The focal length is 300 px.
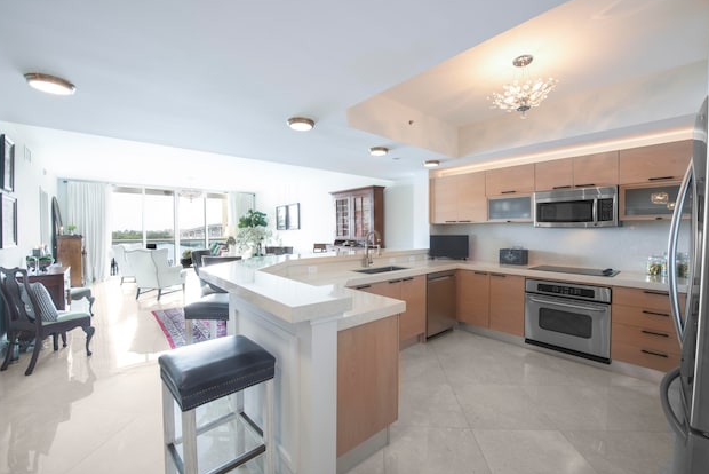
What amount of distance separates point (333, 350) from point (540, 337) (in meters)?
2.79

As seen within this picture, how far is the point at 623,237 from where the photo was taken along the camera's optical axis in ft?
10.3

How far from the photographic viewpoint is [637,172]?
9.11 feet

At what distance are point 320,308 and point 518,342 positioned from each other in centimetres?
304

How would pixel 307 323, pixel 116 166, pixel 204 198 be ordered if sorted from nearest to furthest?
pixel 307 323
pixel 116 166
pixel 204 198

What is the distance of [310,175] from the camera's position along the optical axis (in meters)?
7.00

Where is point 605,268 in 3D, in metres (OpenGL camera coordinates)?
(2.74, -0.34, -3.25)

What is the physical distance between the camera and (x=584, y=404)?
89.0 inches

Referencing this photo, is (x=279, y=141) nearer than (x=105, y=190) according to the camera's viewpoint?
Yes

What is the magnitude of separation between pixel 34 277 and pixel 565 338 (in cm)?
569

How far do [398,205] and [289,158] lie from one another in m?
2.47

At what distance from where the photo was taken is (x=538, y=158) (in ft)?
11.7

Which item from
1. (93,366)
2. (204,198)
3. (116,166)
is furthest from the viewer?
(204,198)

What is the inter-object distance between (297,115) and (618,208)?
3.15 m

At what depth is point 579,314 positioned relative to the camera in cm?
291

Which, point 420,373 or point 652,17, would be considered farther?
point 420,373

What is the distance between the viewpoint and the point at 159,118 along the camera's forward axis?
2397mm

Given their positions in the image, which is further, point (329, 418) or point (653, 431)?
point (653, 431)

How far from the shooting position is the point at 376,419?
1704 mm

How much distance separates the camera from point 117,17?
1.31m

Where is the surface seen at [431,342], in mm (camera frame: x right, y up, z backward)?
(901, -1237, -3487)

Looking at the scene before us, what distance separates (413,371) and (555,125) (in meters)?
2.78

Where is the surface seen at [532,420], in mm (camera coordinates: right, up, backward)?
(1232, -1273, -2068)
